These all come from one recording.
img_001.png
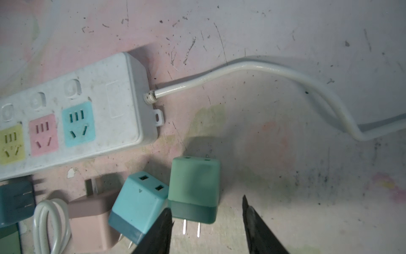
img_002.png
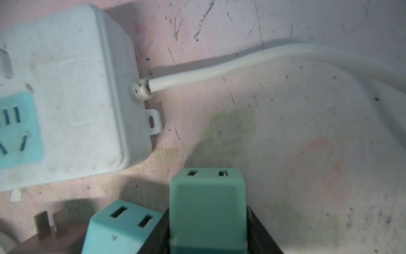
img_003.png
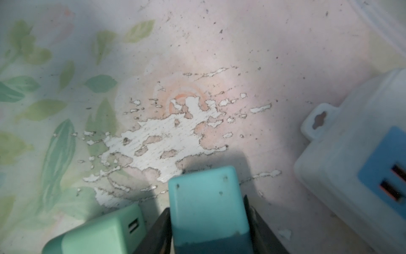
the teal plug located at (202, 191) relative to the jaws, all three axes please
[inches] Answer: 0.1 left, 1.0 up, 0.2 back
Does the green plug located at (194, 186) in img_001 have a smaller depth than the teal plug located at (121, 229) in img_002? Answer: No.
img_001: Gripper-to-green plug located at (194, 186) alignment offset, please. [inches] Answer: 0.3 left, 0.1 up
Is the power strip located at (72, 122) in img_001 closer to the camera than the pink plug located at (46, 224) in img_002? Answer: No.
